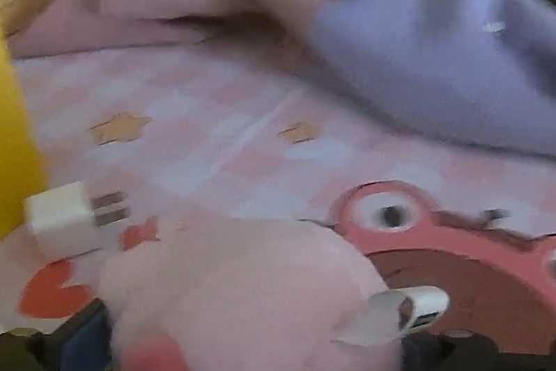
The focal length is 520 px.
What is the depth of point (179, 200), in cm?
25.4
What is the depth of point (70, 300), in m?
0.21
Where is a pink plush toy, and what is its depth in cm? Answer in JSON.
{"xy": [230, 316], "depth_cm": 9.2}
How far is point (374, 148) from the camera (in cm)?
27.2
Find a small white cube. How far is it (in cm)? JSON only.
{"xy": [60, 215], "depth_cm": 21.4}
